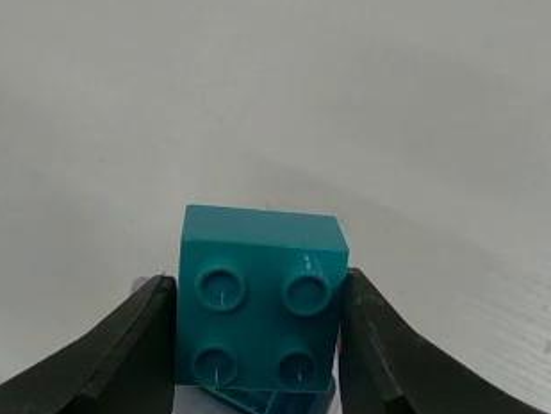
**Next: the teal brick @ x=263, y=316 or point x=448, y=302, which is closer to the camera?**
the teal brick @ x=263, y=316

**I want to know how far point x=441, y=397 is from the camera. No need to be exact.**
3 inches

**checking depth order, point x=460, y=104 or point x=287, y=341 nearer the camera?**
point x=287, y=341

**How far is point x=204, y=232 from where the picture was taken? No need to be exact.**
5 inches

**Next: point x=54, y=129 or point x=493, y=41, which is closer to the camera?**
point x=493, y=41

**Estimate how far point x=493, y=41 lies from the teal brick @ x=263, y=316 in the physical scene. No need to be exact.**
12 inches

